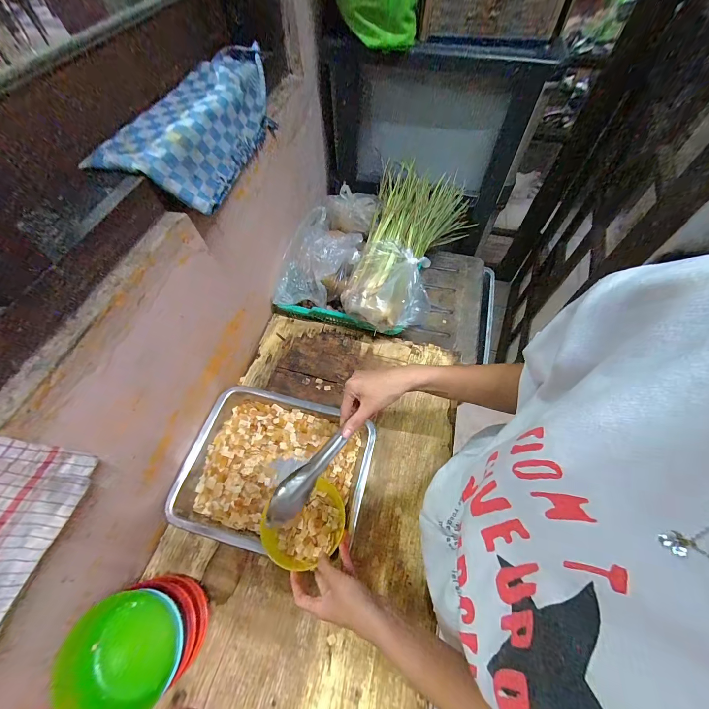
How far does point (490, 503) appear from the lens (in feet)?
0.882

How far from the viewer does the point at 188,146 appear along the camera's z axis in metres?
0.415

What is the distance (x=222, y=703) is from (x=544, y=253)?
209.6 centimetres

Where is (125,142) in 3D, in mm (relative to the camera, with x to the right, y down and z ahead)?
(-287, -266, 390)

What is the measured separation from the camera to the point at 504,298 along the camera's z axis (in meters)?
1.842

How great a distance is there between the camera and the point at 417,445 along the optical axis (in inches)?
22.79

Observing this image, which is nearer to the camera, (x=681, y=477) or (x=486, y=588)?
(x=681, y=477)

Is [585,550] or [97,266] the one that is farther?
[97,266]

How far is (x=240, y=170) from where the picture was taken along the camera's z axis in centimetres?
48.3

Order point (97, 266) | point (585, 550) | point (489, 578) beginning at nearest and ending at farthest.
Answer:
point (585, 550)
point (489, 578)
point (97, 266)

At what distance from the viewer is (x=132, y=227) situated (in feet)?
1.227

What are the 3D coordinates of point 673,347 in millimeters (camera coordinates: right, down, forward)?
(196, -4, 191)

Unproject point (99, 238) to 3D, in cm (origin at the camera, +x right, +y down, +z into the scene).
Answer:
(-28.5, -13.0, 34.8)

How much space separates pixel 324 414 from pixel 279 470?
0.126m

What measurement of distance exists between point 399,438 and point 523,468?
0.347 meters

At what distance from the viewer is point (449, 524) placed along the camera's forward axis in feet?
1.264

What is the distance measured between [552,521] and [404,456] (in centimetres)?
35.5

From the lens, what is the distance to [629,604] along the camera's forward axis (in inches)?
6.55

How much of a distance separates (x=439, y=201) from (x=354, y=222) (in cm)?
23.8

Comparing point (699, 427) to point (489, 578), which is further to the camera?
point (489, 578)

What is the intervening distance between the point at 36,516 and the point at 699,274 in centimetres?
55.6

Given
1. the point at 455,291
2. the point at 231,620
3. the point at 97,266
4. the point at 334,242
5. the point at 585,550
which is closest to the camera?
the point at 585,550

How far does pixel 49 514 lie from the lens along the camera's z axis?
0.991 feet
